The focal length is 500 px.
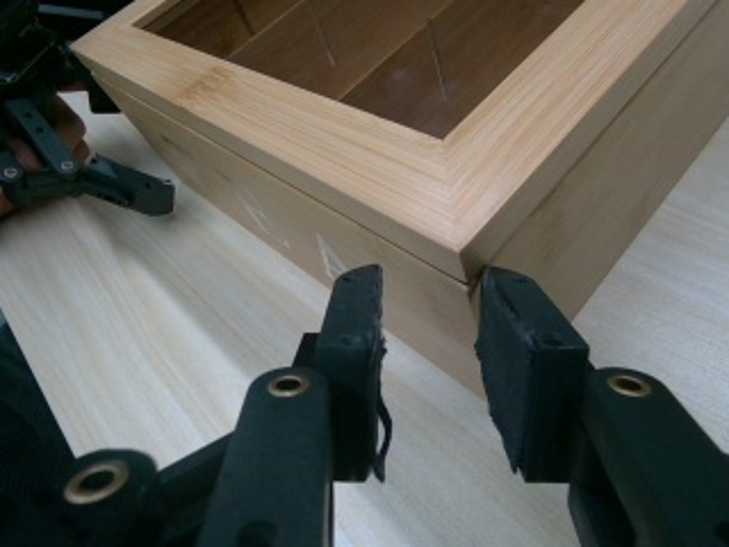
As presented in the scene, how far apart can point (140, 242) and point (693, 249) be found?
0.860ft

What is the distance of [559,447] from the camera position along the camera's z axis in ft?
0.243

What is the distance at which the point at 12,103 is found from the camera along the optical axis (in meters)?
0.246

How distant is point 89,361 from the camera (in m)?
0.236

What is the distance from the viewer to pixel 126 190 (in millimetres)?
248

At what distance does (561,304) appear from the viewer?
15.2 cm

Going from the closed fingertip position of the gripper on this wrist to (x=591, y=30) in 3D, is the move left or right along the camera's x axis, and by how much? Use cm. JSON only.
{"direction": "right", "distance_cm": 3.4}

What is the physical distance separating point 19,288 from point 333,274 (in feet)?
0.686

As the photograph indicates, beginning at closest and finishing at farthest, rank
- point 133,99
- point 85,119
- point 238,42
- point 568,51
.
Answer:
1. point 568,51
2. point 133,99
3. point 238,42
4. point 85,119

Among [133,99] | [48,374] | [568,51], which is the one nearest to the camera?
[568,51]

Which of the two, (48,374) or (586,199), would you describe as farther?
(48,374)

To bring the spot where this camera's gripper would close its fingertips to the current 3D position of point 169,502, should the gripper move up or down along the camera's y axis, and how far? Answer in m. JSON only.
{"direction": "down", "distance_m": 0.022}

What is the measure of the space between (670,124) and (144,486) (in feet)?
0.539

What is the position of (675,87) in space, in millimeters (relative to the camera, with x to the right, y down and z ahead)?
(84, -50, 129)

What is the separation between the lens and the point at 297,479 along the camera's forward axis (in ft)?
0.172

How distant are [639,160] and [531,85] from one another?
0.062m

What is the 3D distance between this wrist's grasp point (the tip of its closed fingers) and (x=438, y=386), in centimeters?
7.1

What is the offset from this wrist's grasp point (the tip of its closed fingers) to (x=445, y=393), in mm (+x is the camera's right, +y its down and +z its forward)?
(14, 35, 59)

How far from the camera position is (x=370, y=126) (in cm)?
10.7

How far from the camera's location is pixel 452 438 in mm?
161

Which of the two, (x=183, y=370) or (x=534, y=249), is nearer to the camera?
(x=534, y=249)

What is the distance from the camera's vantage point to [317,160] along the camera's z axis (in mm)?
106

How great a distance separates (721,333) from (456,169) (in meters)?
0.122

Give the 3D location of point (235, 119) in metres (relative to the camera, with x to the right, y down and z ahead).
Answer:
(-0.035, -0.043, 0.139)

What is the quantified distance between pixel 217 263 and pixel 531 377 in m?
0.201

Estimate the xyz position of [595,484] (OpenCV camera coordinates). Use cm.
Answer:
(3.3, 3.0, 6.8)

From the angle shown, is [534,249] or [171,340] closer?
[534,249]
